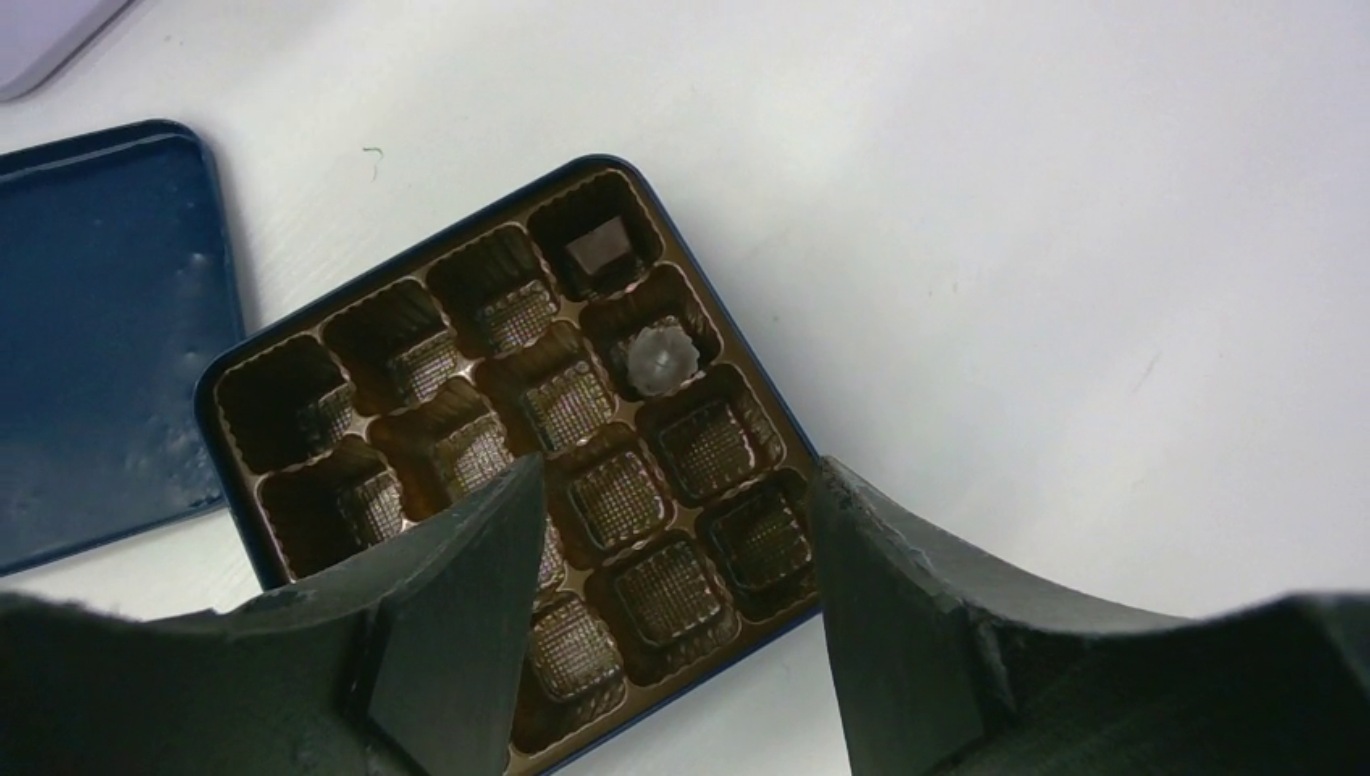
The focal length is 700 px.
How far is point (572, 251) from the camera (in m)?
0.28
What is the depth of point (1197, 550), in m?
0.28
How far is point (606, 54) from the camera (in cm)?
33.3
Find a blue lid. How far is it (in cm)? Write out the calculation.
Location: (121, 314)
Endpoints: (121, 128), (121, 535)
Size in the image = 535 - 128 = 407 px
Physical size: about 19.0 cm
Depth = focal length * physical size / size in the image = 700 * 19.0 / 407 = 32.7 cm
